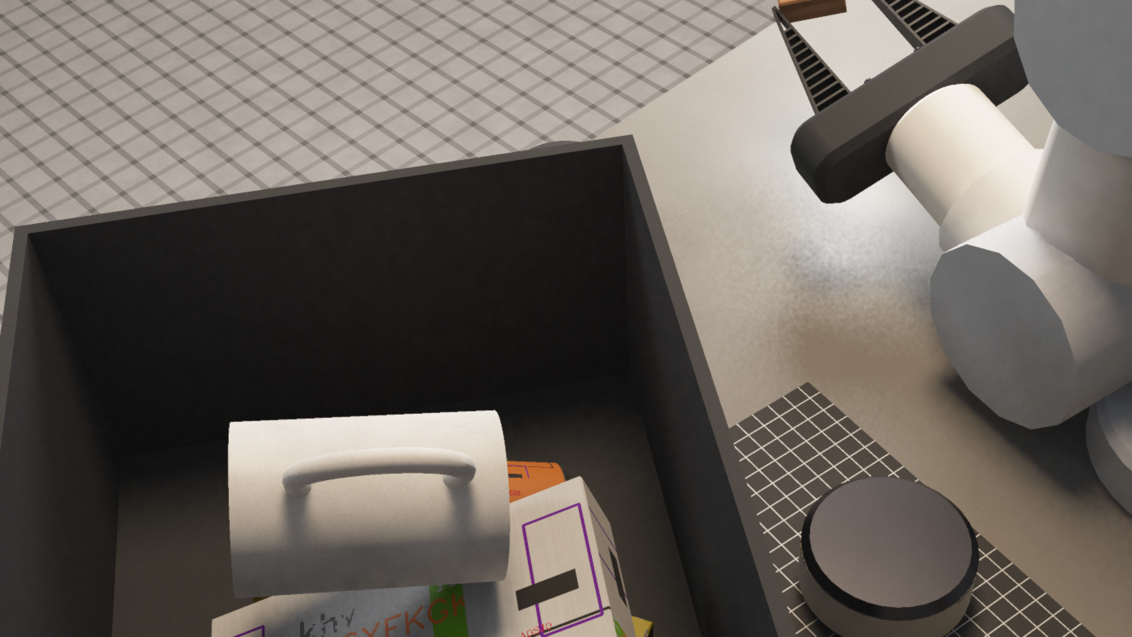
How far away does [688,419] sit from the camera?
657 millimetres

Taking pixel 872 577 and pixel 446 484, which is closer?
pixel 446 484

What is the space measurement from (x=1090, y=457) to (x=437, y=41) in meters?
1.932

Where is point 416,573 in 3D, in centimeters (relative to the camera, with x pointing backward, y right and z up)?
(-61.2, -6.2, -10.5)

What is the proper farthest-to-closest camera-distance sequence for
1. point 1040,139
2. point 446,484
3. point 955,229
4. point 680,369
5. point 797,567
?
point 1040,139 → point 955,229 → point 797,567 → point 680,369 → point 446,484

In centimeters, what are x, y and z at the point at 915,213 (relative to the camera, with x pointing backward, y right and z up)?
(-93.5, 22.0, 6.6)

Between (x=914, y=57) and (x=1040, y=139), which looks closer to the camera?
(x=914, y=57)

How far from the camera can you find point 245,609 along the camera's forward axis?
0.699 meters

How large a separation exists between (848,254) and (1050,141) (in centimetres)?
19.4

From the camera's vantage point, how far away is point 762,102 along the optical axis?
102.2 centimetres

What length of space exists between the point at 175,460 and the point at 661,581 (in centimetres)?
27.9

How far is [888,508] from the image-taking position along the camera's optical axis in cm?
73.2

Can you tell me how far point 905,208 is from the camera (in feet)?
3.078

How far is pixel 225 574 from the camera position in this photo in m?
0.765

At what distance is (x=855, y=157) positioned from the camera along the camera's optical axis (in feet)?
2.784

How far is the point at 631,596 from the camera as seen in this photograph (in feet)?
2.437

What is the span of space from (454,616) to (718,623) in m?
0.118
